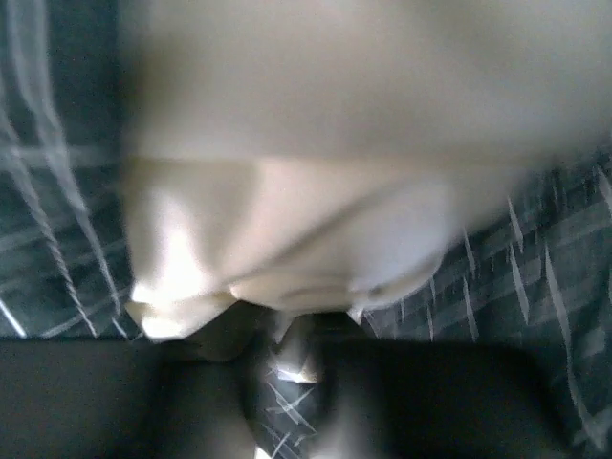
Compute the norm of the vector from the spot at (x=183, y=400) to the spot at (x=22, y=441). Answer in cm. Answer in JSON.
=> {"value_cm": 2.5}
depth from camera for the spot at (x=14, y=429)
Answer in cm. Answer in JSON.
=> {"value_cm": 3.0}
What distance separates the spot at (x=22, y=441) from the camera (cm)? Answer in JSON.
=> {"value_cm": 3.0}
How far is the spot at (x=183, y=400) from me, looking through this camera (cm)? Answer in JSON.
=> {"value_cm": 5.3}
